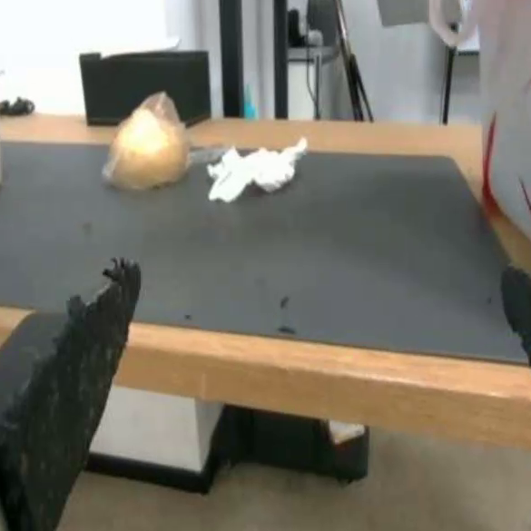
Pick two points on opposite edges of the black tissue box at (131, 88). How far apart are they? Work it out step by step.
Actual size: about 23.2 cm
Edge pixels: (83, 90), (208, 87)
Apparent size = sqrt((208 - 83)^2 + (90 - 87)^2) = 125 px
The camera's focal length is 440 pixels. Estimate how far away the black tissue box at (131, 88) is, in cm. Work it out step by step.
Distance = focal length * actual size / apparent size = 440 * 23.2 / 125 = 81.7 cm
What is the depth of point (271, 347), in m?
0.24
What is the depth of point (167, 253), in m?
0.33
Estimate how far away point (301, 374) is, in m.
0.22
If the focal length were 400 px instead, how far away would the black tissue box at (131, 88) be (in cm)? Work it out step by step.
Distance = focal length * actual size / apparent size = 400 * 23.2 / 125 = 74.2 cm
